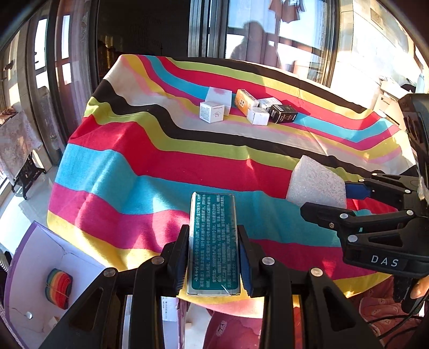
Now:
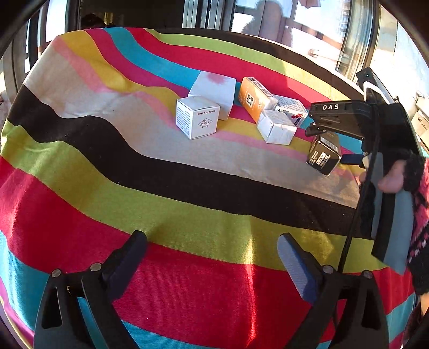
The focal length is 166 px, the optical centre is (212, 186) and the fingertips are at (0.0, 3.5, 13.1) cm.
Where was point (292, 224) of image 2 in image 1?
[269, 151]
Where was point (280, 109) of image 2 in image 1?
[260, 106]
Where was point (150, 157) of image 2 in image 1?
[188, 129]
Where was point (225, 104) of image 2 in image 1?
[226, 106]
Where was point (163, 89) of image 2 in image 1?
[186, 99]
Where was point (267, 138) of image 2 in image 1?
[252, 121]
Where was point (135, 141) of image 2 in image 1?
[178, 122]
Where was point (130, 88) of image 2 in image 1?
[168, 96]
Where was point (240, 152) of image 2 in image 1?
[238, 128]
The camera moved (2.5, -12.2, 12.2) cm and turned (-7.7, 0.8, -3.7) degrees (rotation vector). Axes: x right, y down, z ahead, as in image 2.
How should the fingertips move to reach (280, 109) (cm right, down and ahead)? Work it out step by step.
In image 1: (260, 106)
Lens distortion: too large to triangulate
Depth by eye ≈ 22.1 cm
Right of the camera ≈ 10.5 cm
Down from the camera ≈ -11.8 cm
Offset = (right, down, depth) - fingertips = (10.5, -11.8, 22.1) - (0.0, 3.5, 13.1) = (10.5, -15.3, 9.0) cm
Between the fingers? no
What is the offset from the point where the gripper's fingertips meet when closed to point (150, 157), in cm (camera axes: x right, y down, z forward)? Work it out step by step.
In image 1: (188, 129)
Lens distortion: small
With the camera's turn undone = (188, 129) rotated by (7.7, -0.8, 3.7) degrees = (189, 101)
Shift in y = 101 - 157 = -56 px
Pixels from centre = 101 - 186 = -85 px
Depth = (focal length * move down - pixels from centre * move ahead) / shift = (166 * (-12.2) - (-85) * 12.2) / (-56) = (-2025.2 - (-1037)) / (-56) = -988.2 / (-56) = 17.6 cm
Right of the camera ≈ -6.9 cm
Down from the camera ≈ -3.2 cm
Offset = (right, down, depth) - fingertips = (-6.9, -3.2, 17.6) - (0.0, 3.5, 13.1) = (-6.9, -6.7, 4.5) cm
Between the fingers? no
